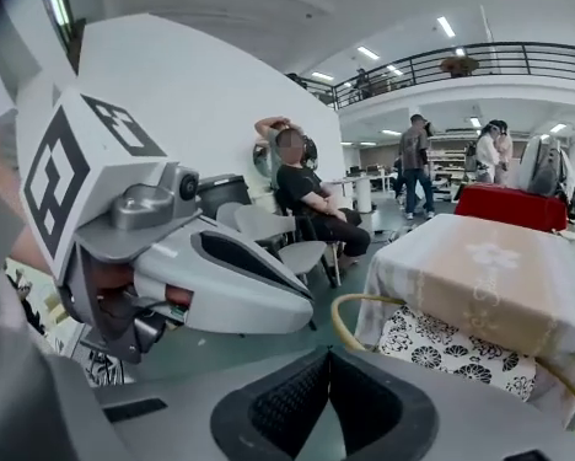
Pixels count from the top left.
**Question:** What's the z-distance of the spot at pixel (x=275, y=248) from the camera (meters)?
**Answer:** About 0.995m from the camera.

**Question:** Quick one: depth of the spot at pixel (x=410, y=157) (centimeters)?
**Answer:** Estimated at 245.3cm.

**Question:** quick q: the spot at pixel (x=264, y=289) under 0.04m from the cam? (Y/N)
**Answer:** N

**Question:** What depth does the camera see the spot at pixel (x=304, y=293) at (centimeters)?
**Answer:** Close to 11.3cm.

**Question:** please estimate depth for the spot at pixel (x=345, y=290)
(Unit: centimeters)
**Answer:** The camera is 139.3cm from the spot at pixel (x=345, y=290).

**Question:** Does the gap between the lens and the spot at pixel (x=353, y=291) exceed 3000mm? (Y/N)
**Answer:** N

